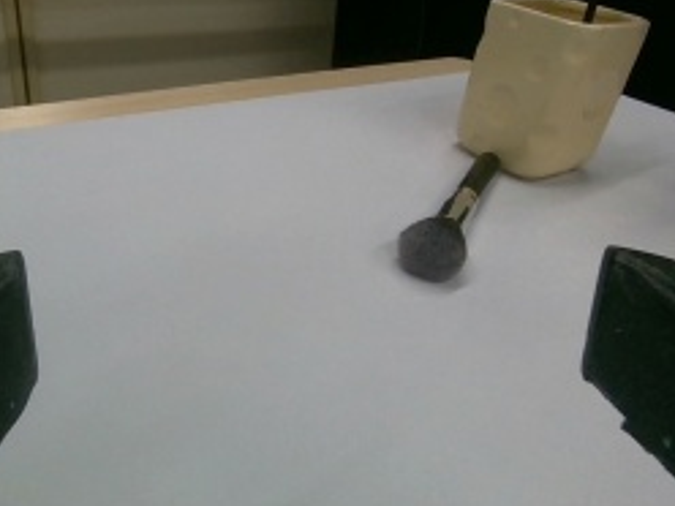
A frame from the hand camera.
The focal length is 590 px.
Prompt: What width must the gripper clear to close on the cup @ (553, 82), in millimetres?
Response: About 99 mm.

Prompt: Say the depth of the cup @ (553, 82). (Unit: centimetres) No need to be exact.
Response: Looks like 37 cm.

